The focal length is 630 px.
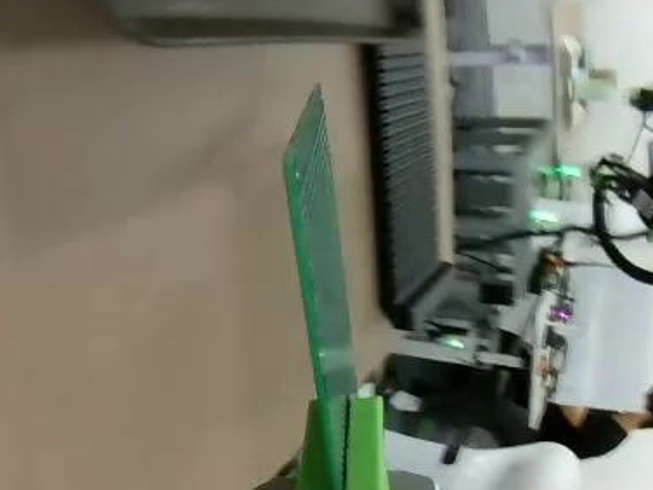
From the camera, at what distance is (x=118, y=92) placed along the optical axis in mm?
392

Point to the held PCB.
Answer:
(321,248)

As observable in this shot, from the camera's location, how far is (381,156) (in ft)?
2.418

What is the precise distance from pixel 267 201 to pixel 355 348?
0.268 meters

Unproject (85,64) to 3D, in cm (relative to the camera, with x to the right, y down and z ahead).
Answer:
(-14.9, -11.4, 36.4)

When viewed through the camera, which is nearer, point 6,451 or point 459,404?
point 6,451

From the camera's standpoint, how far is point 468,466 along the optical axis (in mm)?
899

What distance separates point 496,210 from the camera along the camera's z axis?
8.964 feet

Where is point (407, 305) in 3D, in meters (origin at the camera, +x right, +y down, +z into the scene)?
(0.104, 0.077, 0.797)

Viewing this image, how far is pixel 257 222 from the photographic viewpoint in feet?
1.788

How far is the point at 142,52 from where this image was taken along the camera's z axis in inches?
16.04

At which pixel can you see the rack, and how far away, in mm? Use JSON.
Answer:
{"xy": [411, 170], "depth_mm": 803}

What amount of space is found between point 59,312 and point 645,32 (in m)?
4.031

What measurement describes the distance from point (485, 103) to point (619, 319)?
172.3 cm

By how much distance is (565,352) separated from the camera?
2702 millimetres

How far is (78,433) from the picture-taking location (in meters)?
0.380

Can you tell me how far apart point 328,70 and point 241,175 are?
7.34 inches

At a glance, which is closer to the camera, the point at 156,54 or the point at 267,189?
the point at 156,54
